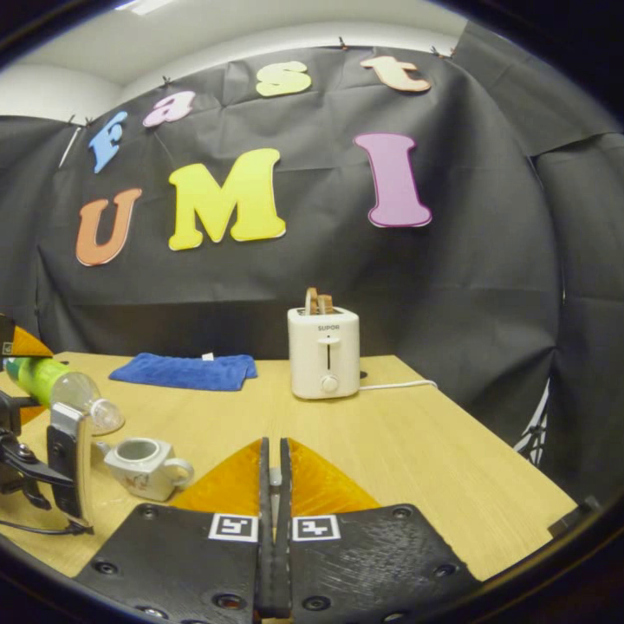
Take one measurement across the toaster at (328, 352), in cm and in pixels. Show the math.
Actual span ≈ 12.2 cm
Edge pixels: (289, 354), (360, 352)
Span in pixels = √((360 - 289)² + (354 - 352)²) = 71 px
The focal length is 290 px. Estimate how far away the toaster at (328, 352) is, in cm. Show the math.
Distance from the camera = focal length · actual span / span in pixels = 290 · 12.2 / 71 = 49.8 cm
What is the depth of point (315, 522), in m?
0.07
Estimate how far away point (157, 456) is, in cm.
22.0
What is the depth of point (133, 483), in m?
0.20
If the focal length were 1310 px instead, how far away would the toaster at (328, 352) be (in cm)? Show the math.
Distance from the camera = focal length · actual span / span in pixels = 1310 · 12.2 / 71 = 225.1 cm
